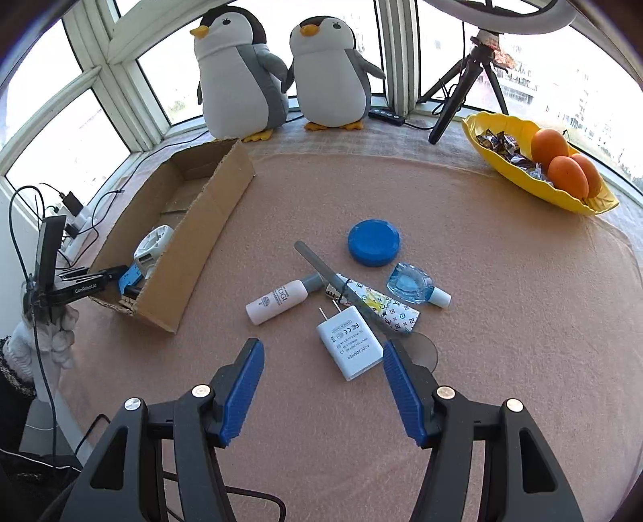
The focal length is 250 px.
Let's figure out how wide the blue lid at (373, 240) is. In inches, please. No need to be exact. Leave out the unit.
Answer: 2
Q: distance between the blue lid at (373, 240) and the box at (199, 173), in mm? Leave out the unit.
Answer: 320
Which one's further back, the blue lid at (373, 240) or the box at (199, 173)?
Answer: box
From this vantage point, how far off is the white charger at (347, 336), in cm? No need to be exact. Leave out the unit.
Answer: 18
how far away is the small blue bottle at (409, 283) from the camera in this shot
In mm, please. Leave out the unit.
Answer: 202
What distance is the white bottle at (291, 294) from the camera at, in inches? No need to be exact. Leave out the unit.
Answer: 8
